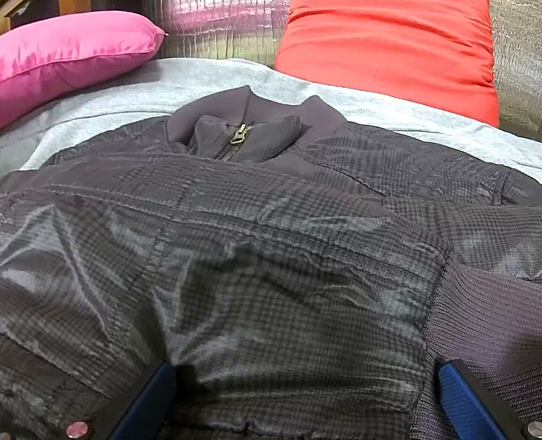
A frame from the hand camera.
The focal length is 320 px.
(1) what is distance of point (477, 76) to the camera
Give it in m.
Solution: 0.386 meters or so.
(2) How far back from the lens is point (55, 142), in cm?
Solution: Around 30.1 centimeters.
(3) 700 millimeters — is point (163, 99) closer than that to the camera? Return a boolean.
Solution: True
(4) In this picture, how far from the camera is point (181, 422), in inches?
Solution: I'd estimate 3.4 inches.
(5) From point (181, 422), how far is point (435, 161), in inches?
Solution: About 8.1 inches apart.
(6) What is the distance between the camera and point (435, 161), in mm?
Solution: The camera is 189 millimeters from point (435, 161).
